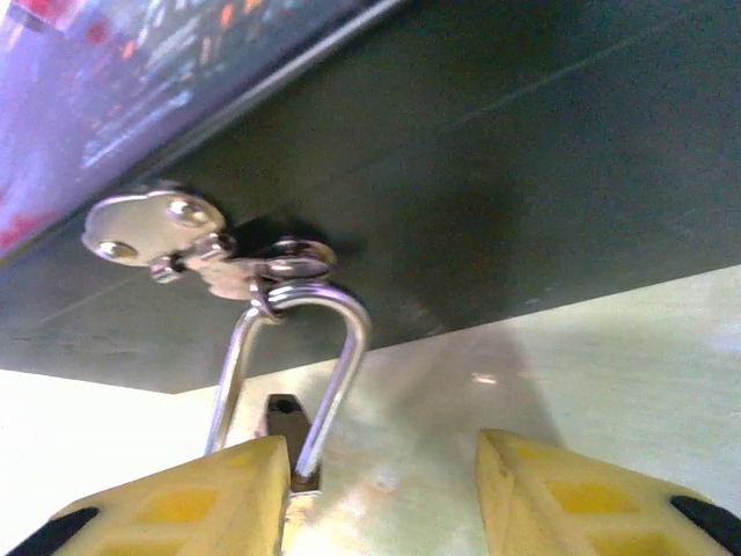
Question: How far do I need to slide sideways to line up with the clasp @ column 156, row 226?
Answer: left: 3.1 centimeters

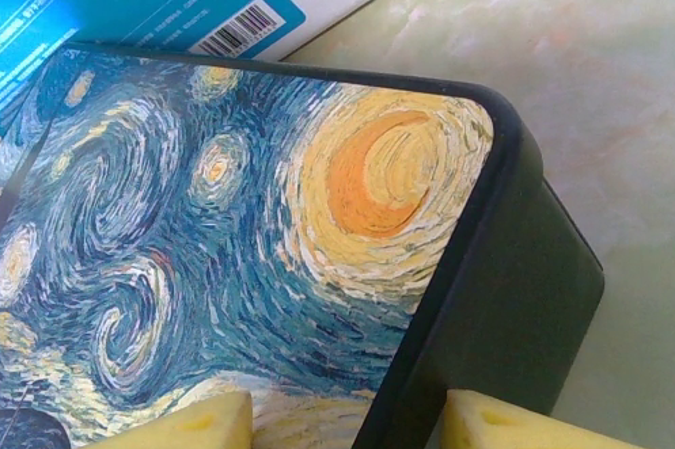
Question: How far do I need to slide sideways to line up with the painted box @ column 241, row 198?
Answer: left: 2.5 centimeters

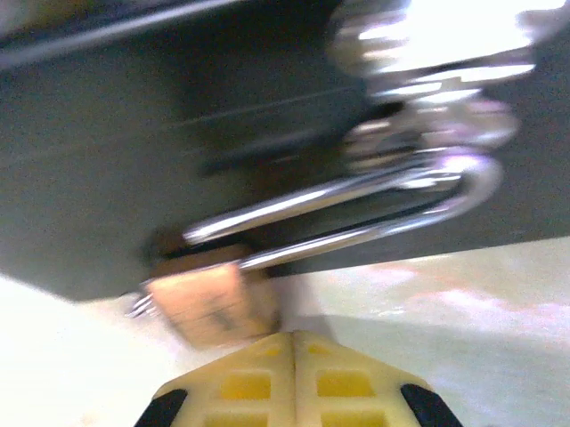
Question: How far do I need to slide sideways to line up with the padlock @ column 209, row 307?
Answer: left: 2.1 centimeters

